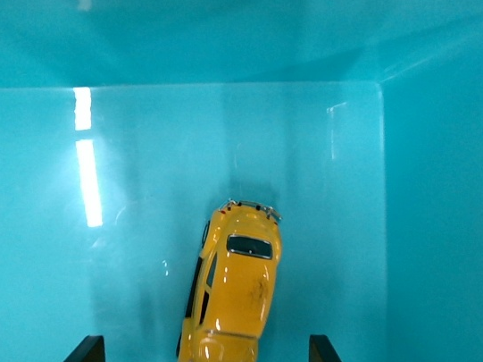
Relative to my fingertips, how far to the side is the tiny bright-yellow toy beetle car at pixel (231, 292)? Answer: 1.1 centimetres to the right
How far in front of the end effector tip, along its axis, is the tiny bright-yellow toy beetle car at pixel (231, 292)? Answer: Approximately 1.1 centimetres
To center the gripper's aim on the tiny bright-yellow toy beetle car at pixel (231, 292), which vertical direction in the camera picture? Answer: Up
